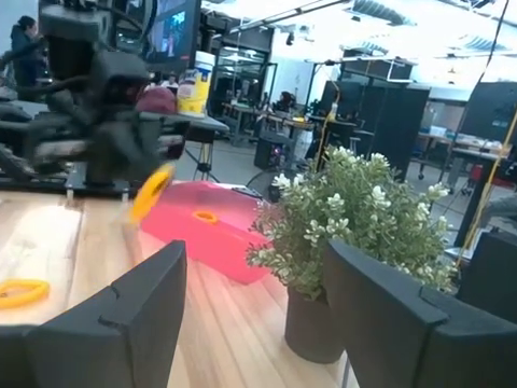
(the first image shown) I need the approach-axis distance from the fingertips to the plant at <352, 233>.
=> 15.1 cm.
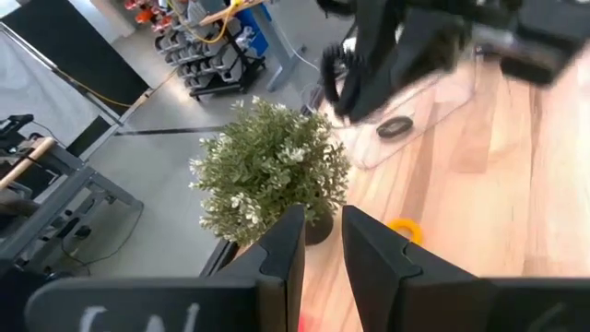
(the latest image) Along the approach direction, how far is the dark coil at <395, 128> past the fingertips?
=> 41.0 cm.
